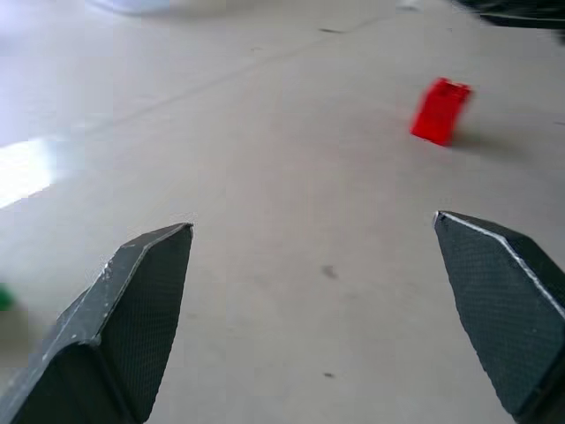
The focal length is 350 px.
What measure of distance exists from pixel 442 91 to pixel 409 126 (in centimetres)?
3.6

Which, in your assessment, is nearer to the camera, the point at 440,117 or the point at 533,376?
the point at 533,376

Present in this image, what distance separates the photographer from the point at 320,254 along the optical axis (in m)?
0.191

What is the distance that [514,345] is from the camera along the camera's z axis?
0.222ft

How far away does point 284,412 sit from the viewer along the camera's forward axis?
0.423 feet

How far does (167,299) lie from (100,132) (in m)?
0.242

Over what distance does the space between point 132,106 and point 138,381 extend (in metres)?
0.292

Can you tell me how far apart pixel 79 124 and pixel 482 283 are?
307 millimetres

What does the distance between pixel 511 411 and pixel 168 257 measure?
7.9cm

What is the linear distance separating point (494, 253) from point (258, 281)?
119 millimetres

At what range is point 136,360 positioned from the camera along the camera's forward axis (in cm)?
6.6

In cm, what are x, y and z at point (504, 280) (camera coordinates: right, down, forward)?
(4.5, 1.4, 7.1)

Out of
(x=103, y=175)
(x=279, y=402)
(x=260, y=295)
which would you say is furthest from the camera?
(x=103, y=175)

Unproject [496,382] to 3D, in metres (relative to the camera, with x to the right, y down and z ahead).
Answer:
(0.045, 0.036, 0.072)

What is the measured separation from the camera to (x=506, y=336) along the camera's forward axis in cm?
7.0

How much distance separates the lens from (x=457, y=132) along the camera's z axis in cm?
28.7

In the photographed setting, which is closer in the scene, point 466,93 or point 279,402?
point 279,402

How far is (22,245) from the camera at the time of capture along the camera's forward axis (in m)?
0.189

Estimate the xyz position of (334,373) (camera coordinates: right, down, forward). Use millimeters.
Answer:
(21, 66, 143)

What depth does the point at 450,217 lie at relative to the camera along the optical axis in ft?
0.308

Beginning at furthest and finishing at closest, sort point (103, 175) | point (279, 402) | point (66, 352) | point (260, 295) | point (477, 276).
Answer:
point (103, 175), point (260, 295), point (279, 402), point (477, 276), point (66, 352)

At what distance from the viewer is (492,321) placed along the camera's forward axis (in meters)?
0.075

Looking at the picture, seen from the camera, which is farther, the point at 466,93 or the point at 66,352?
the point at 466,93
